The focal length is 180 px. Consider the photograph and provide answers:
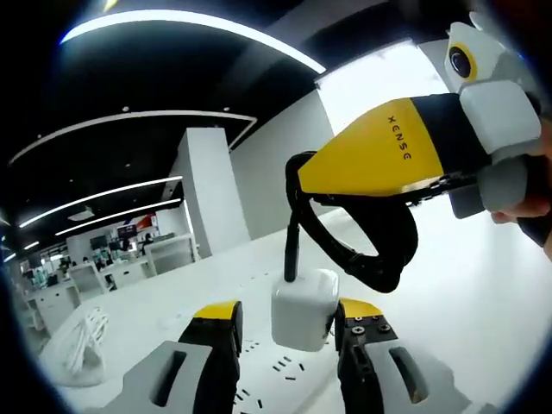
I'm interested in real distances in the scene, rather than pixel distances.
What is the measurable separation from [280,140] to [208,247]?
2.034 meters

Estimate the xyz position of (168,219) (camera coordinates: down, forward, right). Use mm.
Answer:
(61, 4180, -3083)

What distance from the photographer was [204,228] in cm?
254.9

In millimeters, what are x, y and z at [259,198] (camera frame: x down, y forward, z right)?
(-341, 3361, -460)

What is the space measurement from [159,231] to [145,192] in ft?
4.055

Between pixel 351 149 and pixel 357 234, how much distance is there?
552 millimetres

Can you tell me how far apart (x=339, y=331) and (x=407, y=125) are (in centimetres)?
10.3

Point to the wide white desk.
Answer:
(483, 284)

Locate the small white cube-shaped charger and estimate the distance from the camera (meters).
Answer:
[304,308], 0.087 meters

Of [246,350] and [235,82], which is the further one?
[235,82]

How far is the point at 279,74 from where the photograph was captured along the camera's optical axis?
1.982m

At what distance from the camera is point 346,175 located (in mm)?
76

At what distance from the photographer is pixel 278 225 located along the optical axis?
318.3 cm

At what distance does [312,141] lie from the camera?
95.13 inches

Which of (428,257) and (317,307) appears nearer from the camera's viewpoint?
(317,307)

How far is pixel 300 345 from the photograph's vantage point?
0.093 m

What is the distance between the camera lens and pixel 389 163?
0.061 m

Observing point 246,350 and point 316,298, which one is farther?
point 246,350

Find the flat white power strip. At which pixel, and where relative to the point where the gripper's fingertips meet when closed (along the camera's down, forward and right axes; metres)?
(275, 372), offset (0.071, -0.020, -0.004)

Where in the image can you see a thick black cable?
[291,232]

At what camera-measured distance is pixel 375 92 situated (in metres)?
1.674
